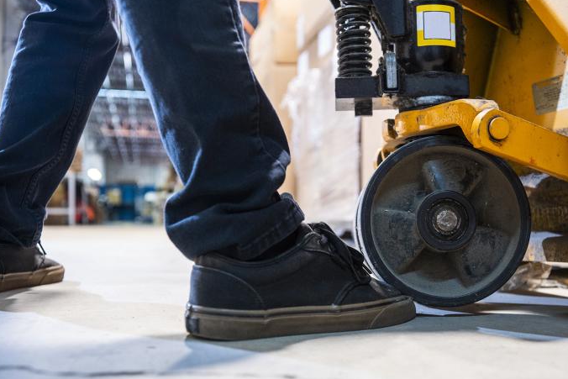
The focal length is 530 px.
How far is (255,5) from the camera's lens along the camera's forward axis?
9226 millimetres

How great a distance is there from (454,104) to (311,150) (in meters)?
2.48

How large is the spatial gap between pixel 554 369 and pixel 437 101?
60 cm

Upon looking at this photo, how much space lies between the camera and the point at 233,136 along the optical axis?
2.63 feet

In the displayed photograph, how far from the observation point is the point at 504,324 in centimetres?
97

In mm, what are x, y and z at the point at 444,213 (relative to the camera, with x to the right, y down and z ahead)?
(327, 49, 1084)

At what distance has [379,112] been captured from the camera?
2.42 metres

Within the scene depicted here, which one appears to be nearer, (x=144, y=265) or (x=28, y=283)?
(x=28, y=283)

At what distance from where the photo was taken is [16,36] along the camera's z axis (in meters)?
9.80

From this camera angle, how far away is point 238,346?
78 cm

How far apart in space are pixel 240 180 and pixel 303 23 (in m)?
3.13

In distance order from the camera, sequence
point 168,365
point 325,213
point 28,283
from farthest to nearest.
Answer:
point 325,213 > point 28,283 > point 168,365

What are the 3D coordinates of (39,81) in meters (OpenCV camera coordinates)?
(-0.57, -0.25, 1.20)

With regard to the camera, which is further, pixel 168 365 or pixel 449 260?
pixel 449 260

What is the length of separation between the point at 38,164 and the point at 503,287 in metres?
1.27

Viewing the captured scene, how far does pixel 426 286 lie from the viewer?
3.63ft

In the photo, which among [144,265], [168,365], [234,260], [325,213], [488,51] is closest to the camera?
[168,365]

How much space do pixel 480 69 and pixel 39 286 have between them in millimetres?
1390

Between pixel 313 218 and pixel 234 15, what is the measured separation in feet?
8.82

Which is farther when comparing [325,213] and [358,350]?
[325,213]

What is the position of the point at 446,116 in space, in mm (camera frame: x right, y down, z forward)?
(323, -146, 1054)

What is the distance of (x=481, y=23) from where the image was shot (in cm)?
156

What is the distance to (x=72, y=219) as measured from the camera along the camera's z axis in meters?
8.48
